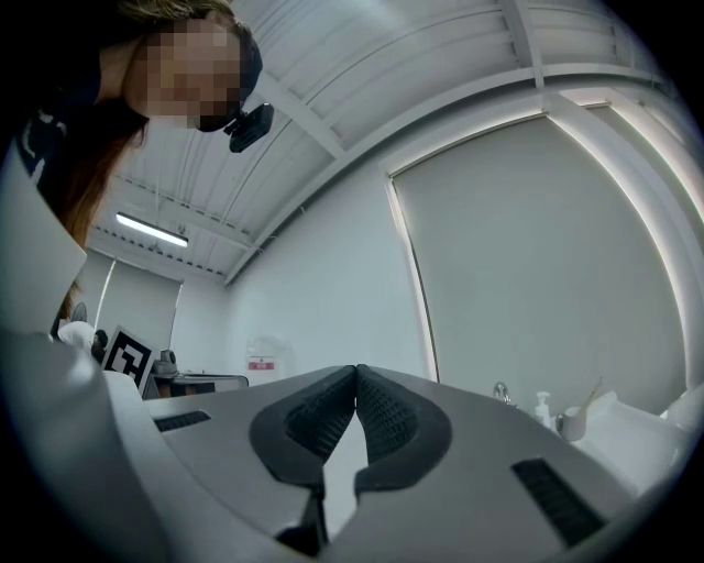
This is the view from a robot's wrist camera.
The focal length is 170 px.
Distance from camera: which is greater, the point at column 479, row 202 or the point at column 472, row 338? the point at column 479, row 202
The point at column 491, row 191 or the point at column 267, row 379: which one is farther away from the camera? the point at column 267, row 379
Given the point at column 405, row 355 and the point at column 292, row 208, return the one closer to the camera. the point at column 405, row 355
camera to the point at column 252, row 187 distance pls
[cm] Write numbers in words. one hundred seventy centimetres
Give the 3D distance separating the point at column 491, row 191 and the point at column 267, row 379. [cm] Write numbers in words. two hundred nine centimetres
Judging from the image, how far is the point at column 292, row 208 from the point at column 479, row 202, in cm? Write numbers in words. one hundred eighty-seven centimetres
